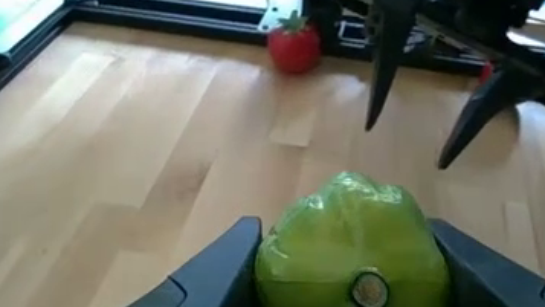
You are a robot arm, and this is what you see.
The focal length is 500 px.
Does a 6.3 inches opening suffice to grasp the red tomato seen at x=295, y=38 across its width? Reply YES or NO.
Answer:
YES
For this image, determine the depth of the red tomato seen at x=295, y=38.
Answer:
24.6 inches
